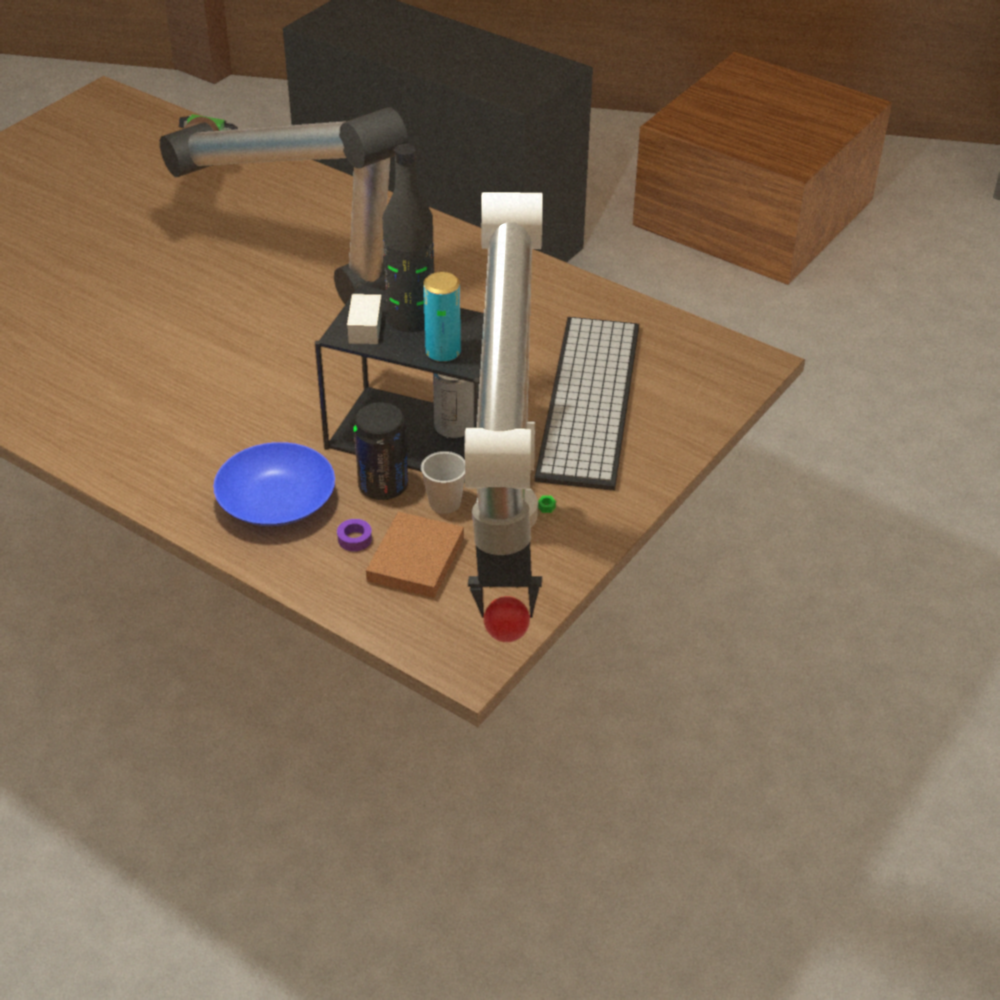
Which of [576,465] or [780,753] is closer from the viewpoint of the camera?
[576,465]

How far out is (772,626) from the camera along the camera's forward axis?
3.362 meters

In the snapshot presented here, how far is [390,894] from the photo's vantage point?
2.875m

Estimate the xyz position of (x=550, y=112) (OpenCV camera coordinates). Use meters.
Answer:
(0.125, -0.957, 3.918)

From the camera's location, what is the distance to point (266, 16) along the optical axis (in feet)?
16.151

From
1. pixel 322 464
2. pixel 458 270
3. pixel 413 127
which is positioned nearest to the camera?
pixel 322 464

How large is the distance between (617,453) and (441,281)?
0.438 meters

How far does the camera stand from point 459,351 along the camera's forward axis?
95.34 inches

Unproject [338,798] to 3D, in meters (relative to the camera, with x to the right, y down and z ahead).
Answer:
(-0.308, 0.570, 3.029)

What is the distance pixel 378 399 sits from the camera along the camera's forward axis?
268.0cm

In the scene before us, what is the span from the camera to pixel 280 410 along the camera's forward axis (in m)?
2.669

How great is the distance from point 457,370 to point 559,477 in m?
0.260

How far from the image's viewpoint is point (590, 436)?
8.533ft

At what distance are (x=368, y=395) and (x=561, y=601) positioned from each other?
0.564 meters

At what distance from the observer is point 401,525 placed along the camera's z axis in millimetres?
2433

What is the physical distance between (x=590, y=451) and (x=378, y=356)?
0.390m

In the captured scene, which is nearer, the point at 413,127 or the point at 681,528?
the point at 681,528
